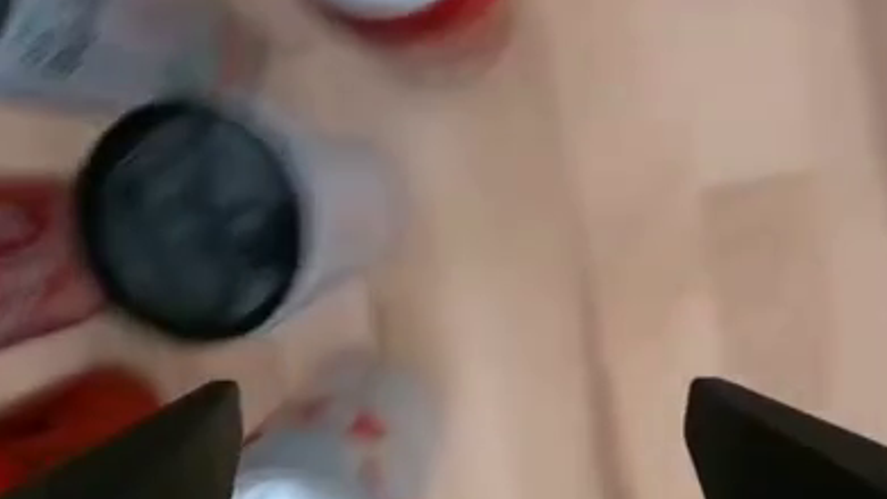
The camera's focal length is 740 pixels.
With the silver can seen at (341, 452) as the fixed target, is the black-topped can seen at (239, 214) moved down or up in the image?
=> down
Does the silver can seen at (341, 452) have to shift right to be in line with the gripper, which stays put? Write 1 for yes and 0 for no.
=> 1
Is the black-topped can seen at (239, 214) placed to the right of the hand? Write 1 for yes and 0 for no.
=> 0
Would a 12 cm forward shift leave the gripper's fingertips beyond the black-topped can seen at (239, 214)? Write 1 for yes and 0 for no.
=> 1
